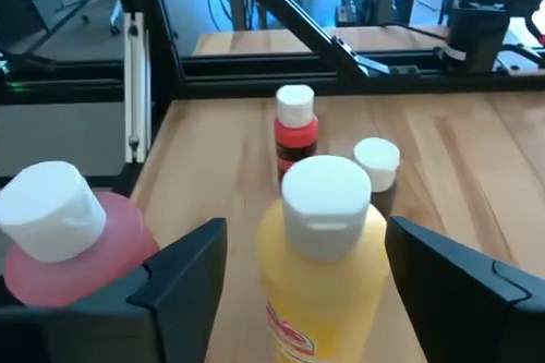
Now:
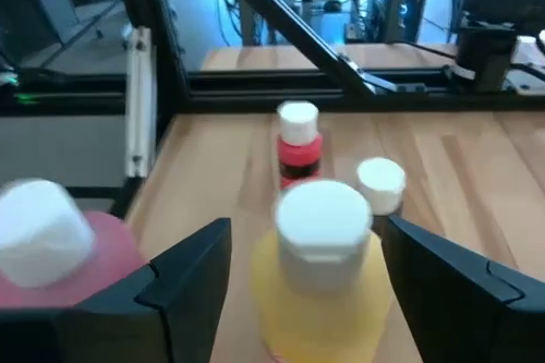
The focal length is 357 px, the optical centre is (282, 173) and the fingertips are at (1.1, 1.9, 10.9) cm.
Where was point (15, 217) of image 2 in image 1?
[34, 194]
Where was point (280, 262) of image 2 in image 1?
[286, 231]
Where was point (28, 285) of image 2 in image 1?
[48, 259]
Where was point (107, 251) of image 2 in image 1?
[119, 228]
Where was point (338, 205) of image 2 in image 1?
[341, 178]
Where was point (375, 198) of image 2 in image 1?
[371, 176]
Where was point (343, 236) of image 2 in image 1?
[347, 206]
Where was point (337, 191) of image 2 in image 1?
[340, 165]
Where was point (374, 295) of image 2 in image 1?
[371, 263]
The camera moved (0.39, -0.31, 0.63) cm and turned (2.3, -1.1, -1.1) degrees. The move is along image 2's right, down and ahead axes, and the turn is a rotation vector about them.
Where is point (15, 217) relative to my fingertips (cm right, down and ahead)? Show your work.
Match in image 1: (34, 194)
Lens distortion: small
With the camera's turn undone = (34, 194) rotated by (-2.3, 1.1, 1.1) degrees = (43, 203)
Disparity in x = 43 - 15 = 28 px
Pixels from centre = 43 - 282 = -239 px
Depth = (focal length * move right - pixels from centre * move ahead) / disparity = (357 * 0.39 - (-239) * 0.63) / 28 = (139.23 - (-150.57)) / 28 = 289.8 / 28 = 10.3 cm
Right of the camera = (x - centre x) * depth / focal length = (15 - 282) * 10.3 / 357 = -7.7 cm
Down from the camera = (y - centre y) * depth / focal length = (217 - 173) * 10.3 / 357 = 1.3 cm
From the fingertips = (right, down, depth) - fingertips = (-7.7, 1.3, 10.3) - (1.1, 1.9, 10.9) = (-8.8, -0.6, -0.6) cm
Is that point where the fingertips would close? no
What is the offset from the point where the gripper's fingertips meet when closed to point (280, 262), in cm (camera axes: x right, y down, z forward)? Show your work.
Match in image 1: (286, 231)
Lens distortion: small
With the camera's turn undone = (286, 231) rotated by (-2.3, 1.1, 1.1) degrees = (292, 246)
Disparity in y = 246 - 262 = -16 px
Pixels from centre = 246 - 173 = 73 px
Depth = (focal length * move down - pixels from centre * move ahead) / disparity = (357 * (-0.31) - 73 * 0.63) / (-16) = (-110.67 - 45.99) / (-16) = -156.66 / (-16) = 9.8 cm
Right of the camera = (x - centre x) * depth / focal length = (280 - 282) * 9.8 / 357 = -0.1 cm
Down from the camera = (y - centre y) * depth / focal length = (262 - 173) * 9.8 / 357 = 2.4 cm
From the fingertips = (right, down, depth) - fingertips = (-0.1, 2.4, 9.8) - (1.1, 1.9, 10.9) = (-1.2, 0.5, -1.1) cm
Is that point where the fingertips would close? yes
